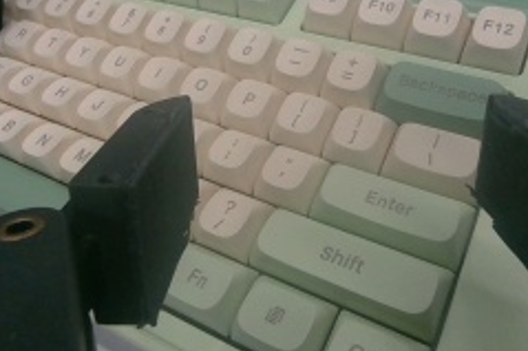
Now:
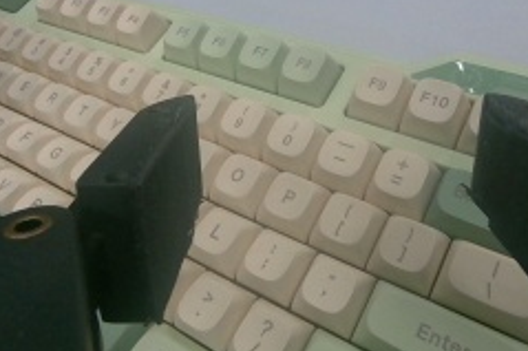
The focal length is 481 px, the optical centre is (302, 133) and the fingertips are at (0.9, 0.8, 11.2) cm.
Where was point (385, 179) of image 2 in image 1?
[337, 76]
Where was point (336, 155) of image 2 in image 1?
[291, 59]
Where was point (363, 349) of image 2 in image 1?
[320, 221]
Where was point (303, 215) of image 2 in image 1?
[262, 113]
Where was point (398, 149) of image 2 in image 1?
[348, 51]
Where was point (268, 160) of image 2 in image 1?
[229, 70]
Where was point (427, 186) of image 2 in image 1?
[375, 80]
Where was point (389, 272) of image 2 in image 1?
[342, 154]
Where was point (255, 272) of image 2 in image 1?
[218, 162]
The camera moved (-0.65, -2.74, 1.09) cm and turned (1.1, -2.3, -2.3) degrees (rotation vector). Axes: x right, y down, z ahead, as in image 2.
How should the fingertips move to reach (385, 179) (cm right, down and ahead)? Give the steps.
In image 1: (337, 76)
Lens distortion: small
Corrected for the turn = (337, 76) rotated by (-1.1, 2.3, 2.3) degrees = (358, 87)
Shift in y = 87 - 179 = -92 px
Pixels from centre = 87 - 133 = -46 px
Depth = (focal length * move down - pixels from centre * move ahead) / shift = (481 * (-2.74) - (-46) * 1.09) / (-92) = (-1317.94 - (-50.14)) / (-92) = -1267.8 / (-92) = 13.8 cm
Right of the camera = (x - centre x) * depth / focal length = (385 - 302) * 13.8 / 481 = 2.4 cm
Down from the camera = (y - centre y) * depth / focal length = (179 - 133) * 13.8 / 481 = 1.3 cm
From the fingertips = (right, down, depth) - fingertips = (2.4, 1.3, 13.8) - (0.9, 0.8, 11.2) = (1.5, 0.5, 2.6) cm
Would closing now pinch that exact spot? no
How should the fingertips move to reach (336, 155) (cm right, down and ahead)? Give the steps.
In image 1: (291, 59)
Lens distortion: small
Corrected for the turn = (291, 59) rotated by (-1.1, 2.3, 2.3) degrees = (313, 68)
Shift in y = 68 - 155 = -87 px
Pixels from centre = 68 - 133 = -65 px
Depth = (focal length * move down - pixels from centre * move ahead) / shift = (481 * (-2.74) - (-65) * 1.09) / (-87) = (-1317.94 - (-70.85)) / (-87) = -1247.09 / (-87) = 14.3 cm
Right of the camera = (x - centre x) * depth / focal length = (336 - 302) * 14.3 / 481 = 1.0 cm
Down from the camera = (y - centre y) * depth / focal length = (155 - 133) * 14.3 / 481 = 0.7 cm
From the fingertips = (right, down, depth) - fingertips = (1.0, 0.7, 14.3) - (0.9, 0.8, 11.2) = (0.1, -0.1, 3.1) cm
Would closing now pinch that exact spot? no
